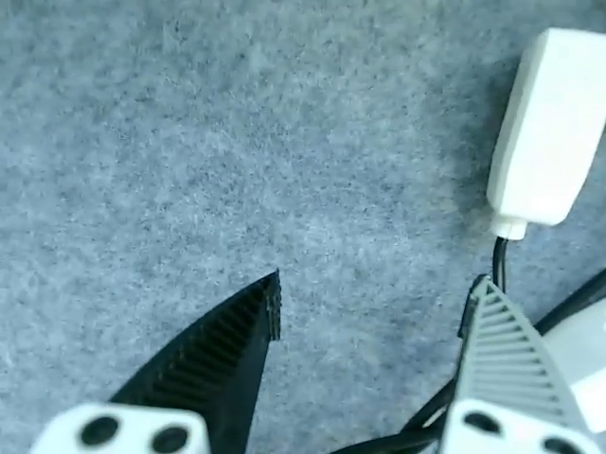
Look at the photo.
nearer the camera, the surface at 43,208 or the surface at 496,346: the surface at 496,346
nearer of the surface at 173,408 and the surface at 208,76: the surface at 173,408
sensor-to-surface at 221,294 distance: 159 millimetres
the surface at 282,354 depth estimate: 162 millimetres
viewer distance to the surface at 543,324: 149 millimetres
